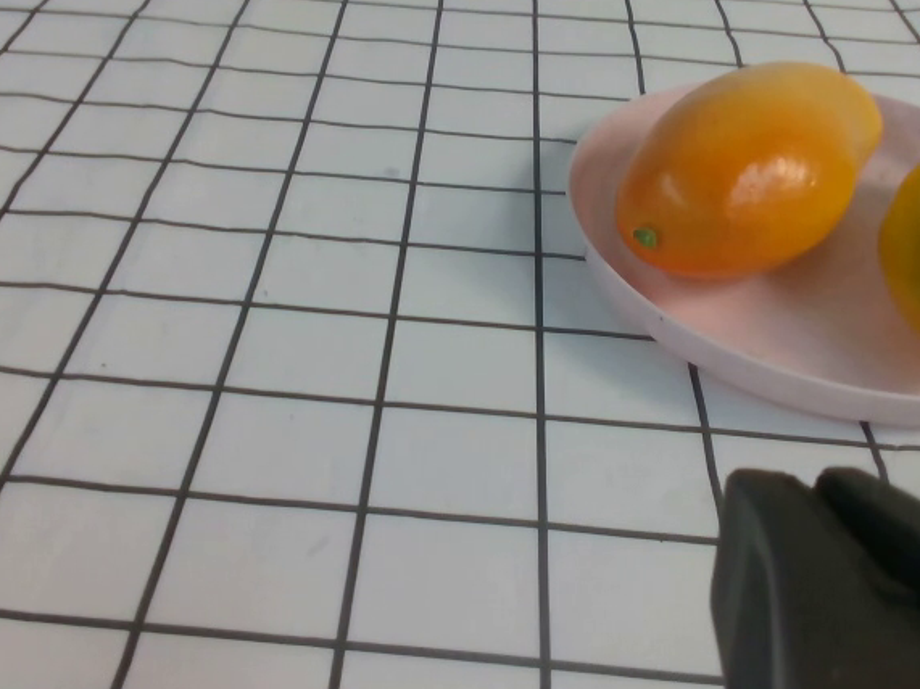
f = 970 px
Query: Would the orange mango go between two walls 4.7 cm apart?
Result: no
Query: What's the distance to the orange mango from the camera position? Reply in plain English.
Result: Estimated at 29.4 cm.
